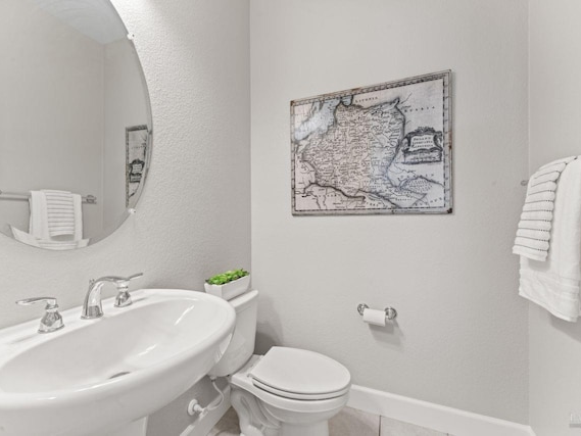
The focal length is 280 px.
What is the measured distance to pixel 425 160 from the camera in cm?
143

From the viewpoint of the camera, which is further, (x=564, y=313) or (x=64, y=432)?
(x=564, y=313)

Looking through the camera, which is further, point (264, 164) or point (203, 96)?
point (264, 164)

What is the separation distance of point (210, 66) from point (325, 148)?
75 cm

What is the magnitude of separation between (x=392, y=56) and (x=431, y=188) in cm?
73

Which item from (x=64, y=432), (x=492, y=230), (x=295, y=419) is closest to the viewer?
(x=64, y=432)

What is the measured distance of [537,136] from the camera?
123 centimetres

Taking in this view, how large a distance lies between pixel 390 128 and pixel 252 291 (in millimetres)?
1121

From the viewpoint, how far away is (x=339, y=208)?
1.61 metres

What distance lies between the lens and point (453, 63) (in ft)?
4.56

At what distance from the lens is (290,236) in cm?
174

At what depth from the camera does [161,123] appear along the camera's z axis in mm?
1172

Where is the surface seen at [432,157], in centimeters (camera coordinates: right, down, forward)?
(71, -30, 142)

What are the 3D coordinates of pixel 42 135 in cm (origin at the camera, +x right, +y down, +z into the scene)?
(-73, -24, 81)

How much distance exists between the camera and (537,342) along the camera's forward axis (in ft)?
4.04

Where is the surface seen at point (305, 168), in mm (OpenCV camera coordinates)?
(90, -292, 1680)

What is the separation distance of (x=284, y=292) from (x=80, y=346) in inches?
45.5

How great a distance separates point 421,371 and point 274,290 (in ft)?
2.97

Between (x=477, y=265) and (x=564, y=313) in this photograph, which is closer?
(x=564, y=313)

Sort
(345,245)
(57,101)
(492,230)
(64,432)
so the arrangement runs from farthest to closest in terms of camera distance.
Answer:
(345,245) → (492,230) → (57,101) → (64,432)

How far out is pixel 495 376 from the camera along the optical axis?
4.42 ft

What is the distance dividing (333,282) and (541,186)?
1.02 meters

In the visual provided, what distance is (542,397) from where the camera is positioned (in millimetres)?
1190
